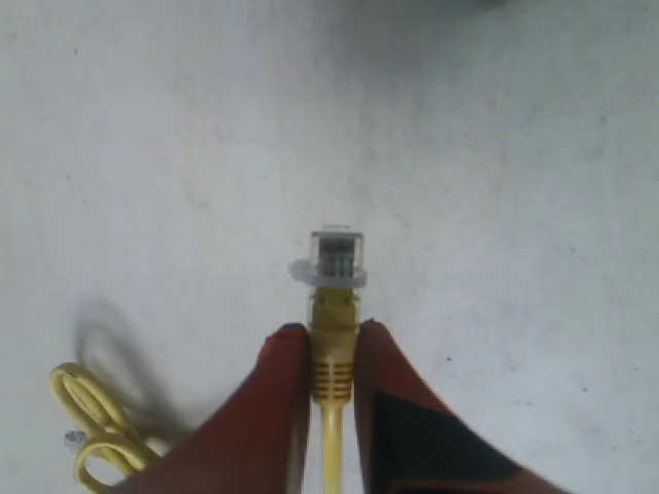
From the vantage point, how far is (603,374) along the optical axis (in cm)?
18.3

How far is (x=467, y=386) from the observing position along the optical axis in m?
0.199

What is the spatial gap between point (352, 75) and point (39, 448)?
0.827ft

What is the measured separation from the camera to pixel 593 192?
0.574 ft

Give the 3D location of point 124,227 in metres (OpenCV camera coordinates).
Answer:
(-0.094, 0.002, 0.234)

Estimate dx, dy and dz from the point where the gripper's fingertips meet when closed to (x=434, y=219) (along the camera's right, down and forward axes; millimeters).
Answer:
(38, -33, 72)

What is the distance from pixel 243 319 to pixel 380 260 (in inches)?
2.68

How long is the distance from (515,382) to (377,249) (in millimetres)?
72

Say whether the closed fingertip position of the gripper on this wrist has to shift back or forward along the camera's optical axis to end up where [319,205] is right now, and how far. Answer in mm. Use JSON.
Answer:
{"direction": "forward", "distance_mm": 85}

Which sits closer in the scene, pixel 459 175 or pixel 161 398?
pixel 459 175

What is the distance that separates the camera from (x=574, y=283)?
18.1cm

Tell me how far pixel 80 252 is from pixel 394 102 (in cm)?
16.4

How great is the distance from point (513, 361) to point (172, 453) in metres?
0.155

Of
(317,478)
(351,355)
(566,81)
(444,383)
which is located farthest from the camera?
(317,478)

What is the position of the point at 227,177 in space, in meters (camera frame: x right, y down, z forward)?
(-0.043, -0.020, 0.215)

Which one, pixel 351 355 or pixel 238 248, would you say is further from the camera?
pixel 238 248

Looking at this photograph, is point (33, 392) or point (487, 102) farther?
point (33, 392)

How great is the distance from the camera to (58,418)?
0.867 feet

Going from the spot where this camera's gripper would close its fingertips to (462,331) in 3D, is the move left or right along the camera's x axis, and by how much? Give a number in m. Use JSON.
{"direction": "right", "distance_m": 0.050}

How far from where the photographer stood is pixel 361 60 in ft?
0.625

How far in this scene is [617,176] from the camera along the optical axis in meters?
0.172

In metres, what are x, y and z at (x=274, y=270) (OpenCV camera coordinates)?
(-0.023, 0.020, 0.215)

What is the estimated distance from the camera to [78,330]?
0.825 feet

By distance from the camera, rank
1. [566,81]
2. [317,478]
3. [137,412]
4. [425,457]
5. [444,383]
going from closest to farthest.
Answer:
[425,457] → [566,81] → [444,383] → [317,478] → [137,412]

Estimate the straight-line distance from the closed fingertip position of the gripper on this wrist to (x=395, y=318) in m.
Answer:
0.087

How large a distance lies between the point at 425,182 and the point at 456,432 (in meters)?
0.127

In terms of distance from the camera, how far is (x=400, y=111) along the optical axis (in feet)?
0.621
